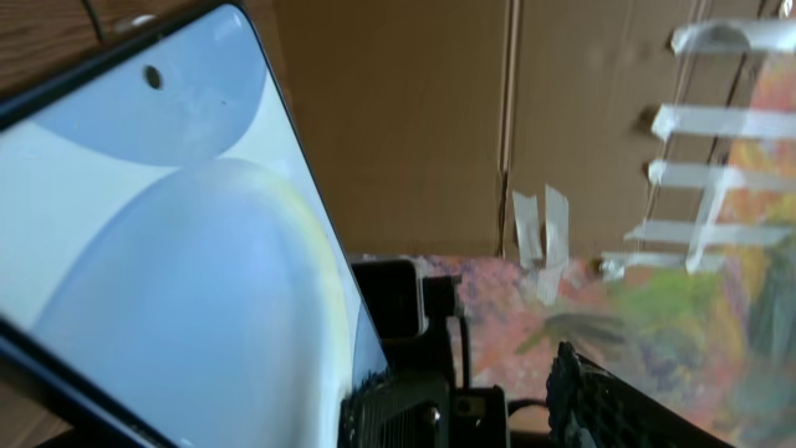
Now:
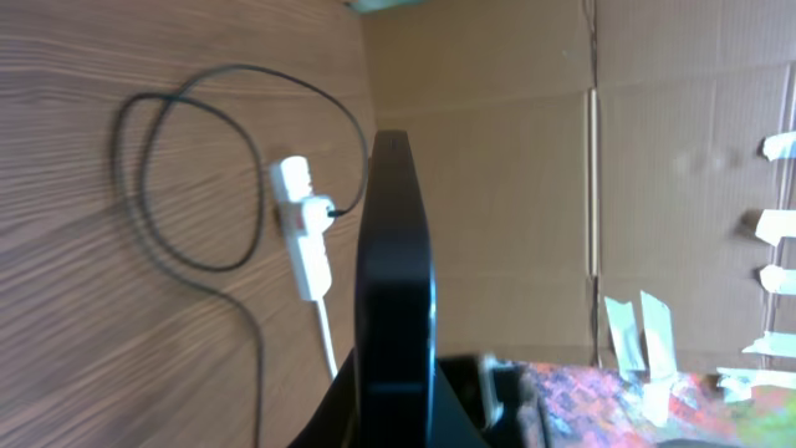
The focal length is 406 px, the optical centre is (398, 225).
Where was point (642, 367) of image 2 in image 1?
[540, 256]
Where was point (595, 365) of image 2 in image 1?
[499, 255]
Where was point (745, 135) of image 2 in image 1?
[657, 25]
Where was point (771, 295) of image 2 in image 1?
[654, 187]
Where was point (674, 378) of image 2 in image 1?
[565, 264]
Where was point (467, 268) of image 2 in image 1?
[379, 164]
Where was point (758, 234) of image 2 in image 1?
[652, 130]
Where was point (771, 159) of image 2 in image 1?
[676, 53]
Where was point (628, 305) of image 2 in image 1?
[533, 199]
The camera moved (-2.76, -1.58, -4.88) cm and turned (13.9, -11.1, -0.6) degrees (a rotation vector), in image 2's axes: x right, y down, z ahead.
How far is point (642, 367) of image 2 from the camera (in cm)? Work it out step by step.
Same point in image 1: (540, 256)
Lens distortion: small
Corrected for the turn = (540, 256) rotated by (-13.9, 11.1, 0.6) degrees = (646, 370)
Disparity in x = 646 - 642 = 4 px, too small to triangulate
Estimated depth ≈ 89.4 cm
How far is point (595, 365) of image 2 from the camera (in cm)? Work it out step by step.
Same point in image 1: (499, 255)
Lens distortion: small
Corrected for the turn = (499, 255) rotated by (-13.9, 11.1, 0.6) degrees = (595, 366)
Disparity in y = 366 - 365 = 1 px, too small to triangulate
Estimated depth ≈ 92.7 cm
